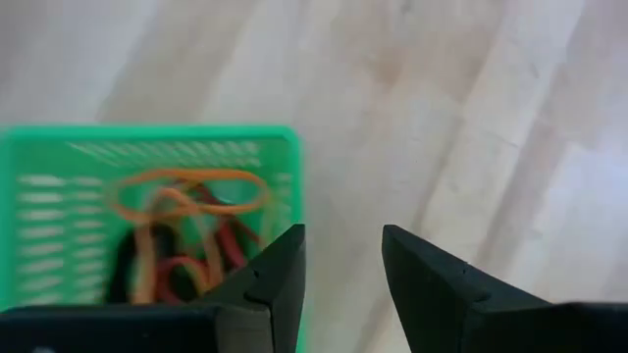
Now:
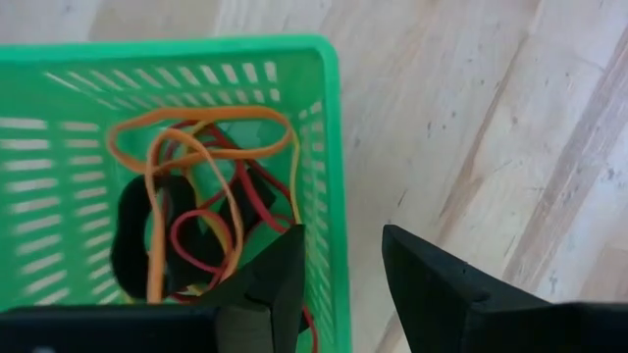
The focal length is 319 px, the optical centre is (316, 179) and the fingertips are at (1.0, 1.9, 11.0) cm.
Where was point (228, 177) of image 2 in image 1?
[210, 229]
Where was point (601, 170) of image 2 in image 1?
[527, 231]
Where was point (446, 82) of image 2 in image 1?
[396, 157]
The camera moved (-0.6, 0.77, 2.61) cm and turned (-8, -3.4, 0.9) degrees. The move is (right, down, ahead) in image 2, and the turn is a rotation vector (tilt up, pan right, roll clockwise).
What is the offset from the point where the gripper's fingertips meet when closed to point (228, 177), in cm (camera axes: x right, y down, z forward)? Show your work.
In image 1: (210, 229)
Lens distortion: small
With the camera's turn undone = (210, 229) rotated by (8, 3.4, -0.9) degrees = (232, 185)
Shift in y = 185 - 177 = 8 px, too small to triangulate
Depth by eye ~ 14.7 cm
Right of the camera = (x - centre x) * depth / focal length = (228 - 316) * 14.7 / 319 = -4.1 cm
Down from the camera = (y - centre y) * depth / focal length = (177 - 179) * 14.7 / 319 = -0.1 cm
From the fingertips = (right, down, depth) - fingertips = (-4.1, -0.1, 14.7) - (1.0, 1.9, 11.0) = (-5.1, -2.0, 3.7) cm
If I closed now, would that point be between the fingertips? no
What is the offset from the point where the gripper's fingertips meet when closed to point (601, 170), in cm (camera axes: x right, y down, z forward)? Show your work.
In image 1: (527, 231)
Lens distortion: small
With the camera's turn undone = (527, 231) rotated by (8, 3.4, -0.9) degrees = (553, 184)
Shift in x = 553 - 601 = -48 px
Pixels from centre = 553 - 316 = 237 px
Depth = (focal length * move right - pixels from centre * move ahead) / shift = (319 * (-0.6) - 237 * 2.61) / (-48) = (-191.4 - 618.57) / (-48) = -809.97 / (-48) = 16.9 cm
Right of the camera ~ 15.3 cm
Down from the camera ~ -0.5 cm
From the fingertips = (right, down, depth) - fingertips = (15.3, -0.5, 16.9) - (1.0, 1.9, 11.0) = (14.3, -2.4, 5.9) cm
If I closed now, would that point be between the fingertips? no
